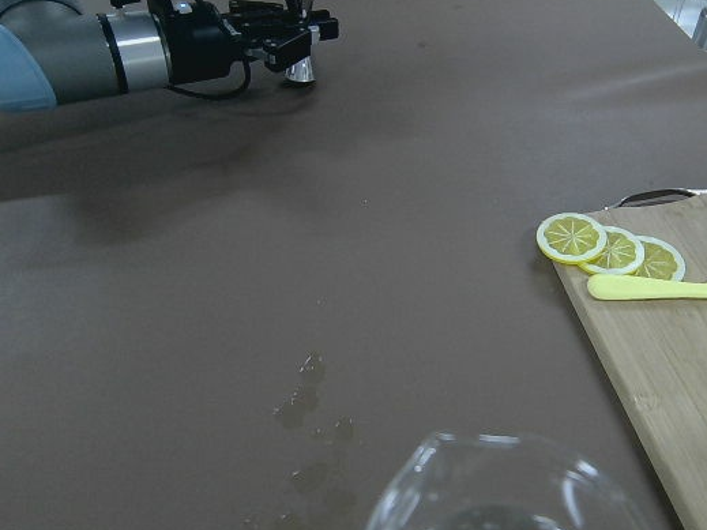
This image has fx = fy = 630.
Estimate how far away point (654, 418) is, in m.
0.427
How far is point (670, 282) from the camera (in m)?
0.495
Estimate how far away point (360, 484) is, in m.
0.411
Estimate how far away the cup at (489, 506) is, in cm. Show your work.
Actual size: about 16.4 cm
Edges: (376, 506), (632, 506)
Apparent size = 632 - 376 = 256 px
Depth = focal length * actual size / apparent size = 630 * 16.4 / 256 = 40.4 cm
